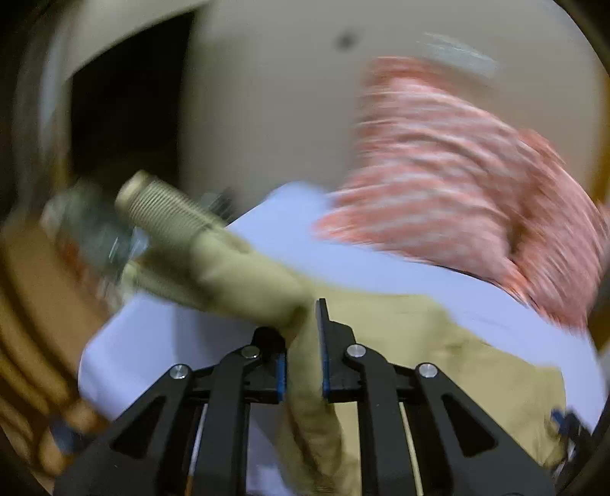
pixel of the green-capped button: no green-capped button in this image
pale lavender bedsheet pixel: column 160, row 343
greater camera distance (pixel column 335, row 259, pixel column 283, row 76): pixel column 283, row 76
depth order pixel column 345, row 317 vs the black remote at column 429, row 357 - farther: no black remote in view
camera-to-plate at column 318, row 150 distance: not visible
